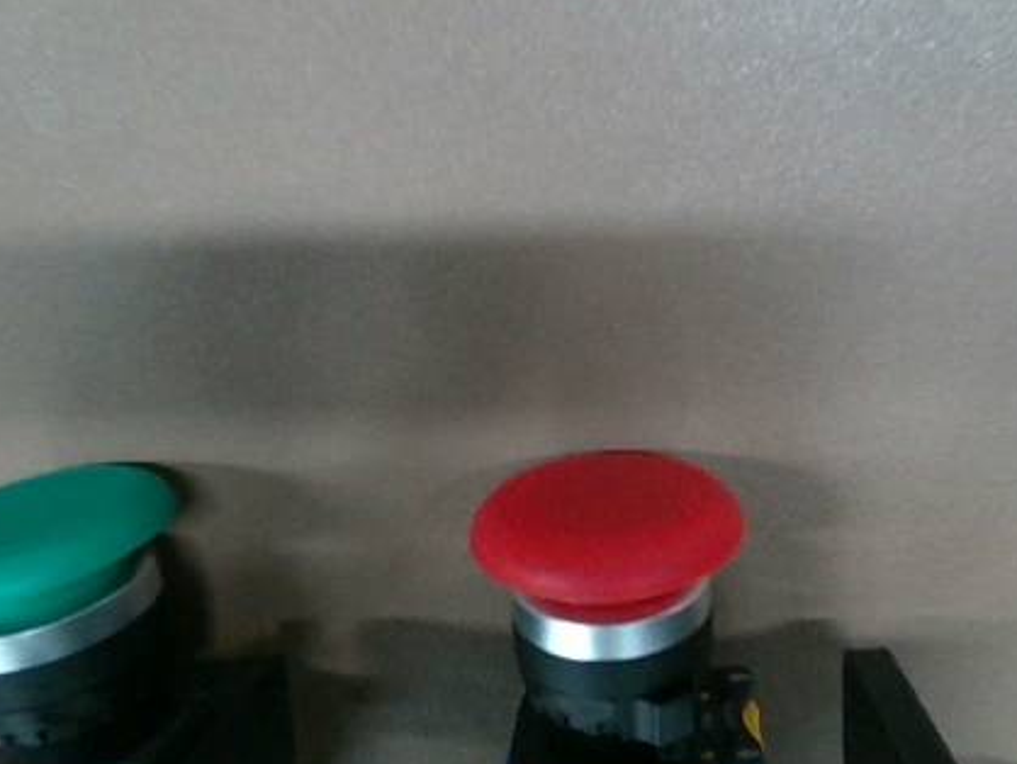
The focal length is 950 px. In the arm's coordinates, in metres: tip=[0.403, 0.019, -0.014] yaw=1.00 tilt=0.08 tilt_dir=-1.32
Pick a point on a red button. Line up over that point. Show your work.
Red button: pixel (604, 536)
Going straight down, the gripper lands at: (565, 670)
Offset right in the image ~ 0.009 m
Offset up in the image ~ 0.036 m
Image right, in the arm's axes = (cos(yaw), sin(yaw)) = (cos(1.00), sin(1.00)) = (0.540, 0.841)
Image up, in the arm's axes = (-sin(yaw), cos(yaw)) = (-0.841, 0.540)
Move = offset right * image right + offset up * image up = 0.009 * (0.540, 0.841) + 0.036 * (-0.841, 0.540) = (-0.025, 0.027) m
Goal = tip + move = (0.403, 0.019) + (-0.025, 0.027) = (0.378, 0.046) m
Length of the move = sqrt((-0.025)**2 + 0.027**2) = 0.037 m
Lined up before the move (within 0.02 m)? 0.037 >= 0.02, so no
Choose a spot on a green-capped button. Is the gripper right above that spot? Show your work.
Green-capped button: pixel (20, 555)
Going straight down, the gripper lands at: (565, 670)
Offset right in the image ~ -0.074 m
Offset up in the image ~ 0.033 m
Image right, in the arm's axes = (cos(yaw), sin(yaw)) = (cos(1.00), sin(1.00)) = (0.540, 0.841)
Image up, in the arm's axes = (-sin(yaw), cos(yaw)) = (-0.841, 0.540)
Move = offset right * image right + offset up * image up = -0.074 * (0.540, 0.841) + 0.033 * (-0.841, 0.540) = (-0.068, -0.044) m
Goal = tip + move = (0.403, 0.019) + (-0.068, -0.044) = (0.335, -0.025) m
Length of the move = sqrt((-0.068)**2 + (-0.044)**2) = 0.081 m
Lined up (within 0.02 m)? 0.081 >= 0.02, so no
